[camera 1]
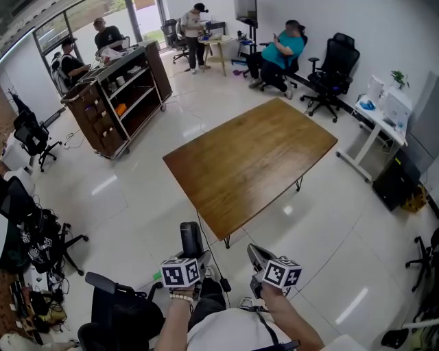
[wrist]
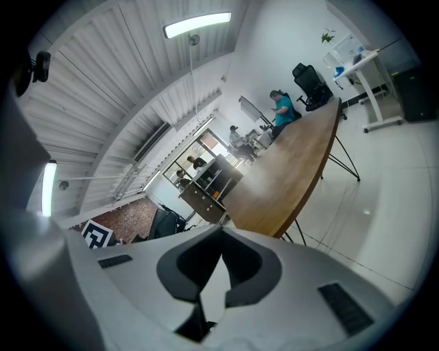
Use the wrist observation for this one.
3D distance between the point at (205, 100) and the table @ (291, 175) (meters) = 3.79
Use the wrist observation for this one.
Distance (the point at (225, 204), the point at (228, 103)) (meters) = 3.97
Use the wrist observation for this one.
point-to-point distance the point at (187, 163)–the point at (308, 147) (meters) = 4.10
